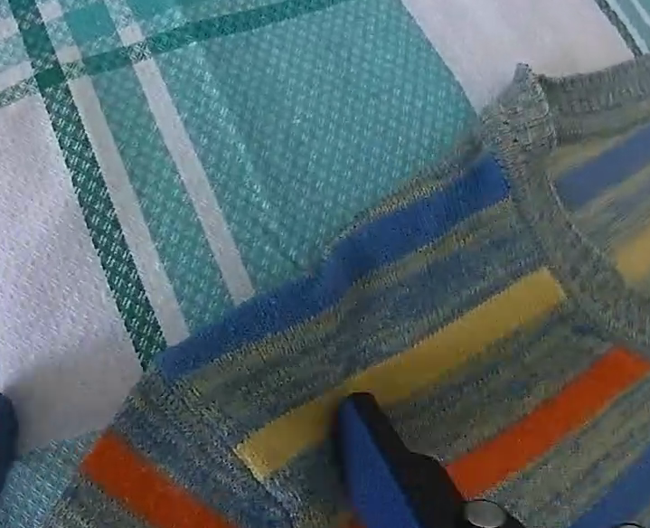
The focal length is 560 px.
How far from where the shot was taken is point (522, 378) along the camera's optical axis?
11.9cm

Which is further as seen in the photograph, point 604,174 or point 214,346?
point 604,174

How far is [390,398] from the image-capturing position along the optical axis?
111mm

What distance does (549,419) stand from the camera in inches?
4.61

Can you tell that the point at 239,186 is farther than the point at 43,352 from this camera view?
Yes

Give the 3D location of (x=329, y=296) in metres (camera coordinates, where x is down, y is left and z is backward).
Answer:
(0.006, -0.001, -0.114)

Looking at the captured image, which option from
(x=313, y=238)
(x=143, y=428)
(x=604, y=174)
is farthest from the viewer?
(x=604, y=174)

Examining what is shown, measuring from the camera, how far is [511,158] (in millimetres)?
133

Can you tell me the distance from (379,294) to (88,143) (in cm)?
7.2

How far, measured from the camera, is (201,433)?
100 millimetres

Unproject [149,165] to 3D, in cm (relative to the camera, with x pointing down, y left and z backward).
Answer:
(-2.2, 3.8, -11.5)

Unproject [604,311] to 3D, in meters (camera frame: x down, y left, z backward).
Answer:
(0.012, -0.072, -0.128)

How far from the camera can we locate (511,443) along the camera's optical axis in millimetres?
114

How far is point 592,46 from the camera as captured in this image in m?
0.155

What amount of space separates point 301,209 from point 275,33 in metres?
0.048

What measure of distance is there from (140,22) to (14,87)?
36mm

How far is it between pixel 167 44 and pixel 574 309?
118mm

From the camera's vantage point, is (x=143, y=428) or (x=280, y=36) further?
(x=280, y=36)

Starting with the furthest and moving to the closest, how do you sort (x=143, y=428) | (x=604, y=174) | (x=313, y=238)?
(x=604, y=174) > (x=313, y=238) > (x=143, y=428)

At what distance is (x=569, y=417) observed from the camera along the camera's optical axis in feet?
0.388

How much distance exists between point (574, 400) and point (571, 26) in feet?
0.368

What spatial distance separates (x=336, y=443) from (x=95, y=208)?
2.73 inches

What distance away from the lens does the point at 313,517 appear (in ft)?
0.328
